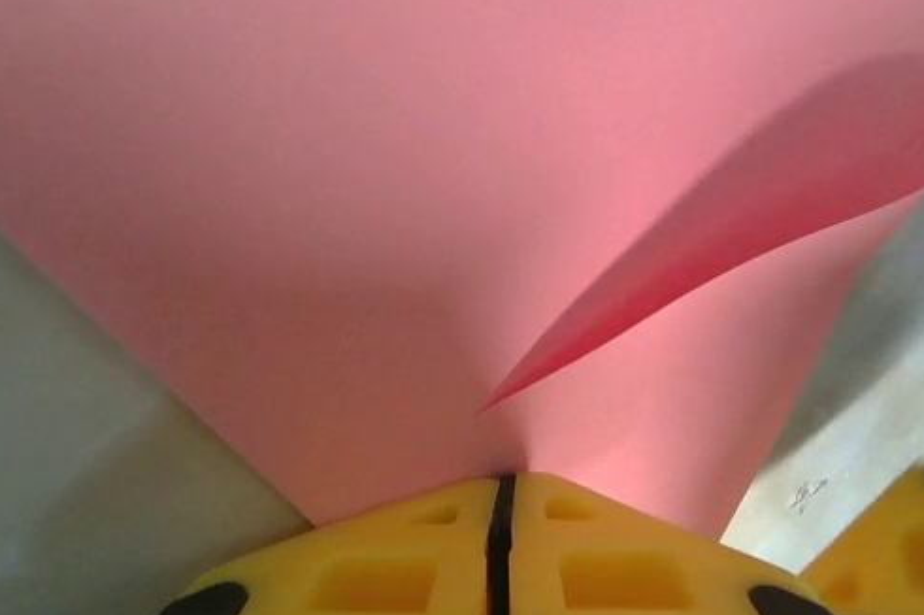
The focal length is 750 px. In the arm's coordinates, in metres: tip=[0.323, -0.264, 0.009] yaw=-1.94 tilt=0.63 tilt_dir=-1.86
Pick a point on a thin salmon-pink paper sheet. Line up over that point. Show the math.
Thin salmon-pink paper sheet: at (408, 99)
Where the gripper would land: (495, 507)
Offset right in the picture: about -0.011 m
Offset up in the picture: about 0.054 m
Picture right, in the arm's axes = (cos(yaw), sin(yaw)) = (cos(-1.94), sin(-1.94)) = (-0.361, -0.933)
Picture up, in the arm's axes = (-sin(yaw), cos(yaw)) = (0.933, -0.361)
Move = offset right * picture right + offset up * picture up = -0.011 * (-0.361, -0.933) + 0.054 * (0.933, -0.361) = (0.054, -0.009) m
Target = tip + move = (0.323, -0.264) + (0.054, -0.009) = (0.377, -0.273) m
Length of the move = sqrt(0.054^2 + (-0.009)^2) = 0.055 m
Already lined up (within 0.02 m)? 0.055 >= 0.02, so no
